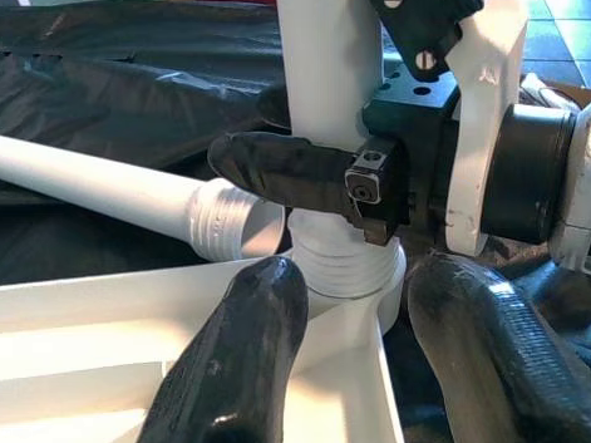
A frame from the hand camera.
[request] distance from camera to the point at 343,112?
[reply] 18.1cm
[request] distance from camera to the point at 35,196?
[reply] 34.5cm
[request] distance from camera to the point at 370,229?
[reply] 17.9cm
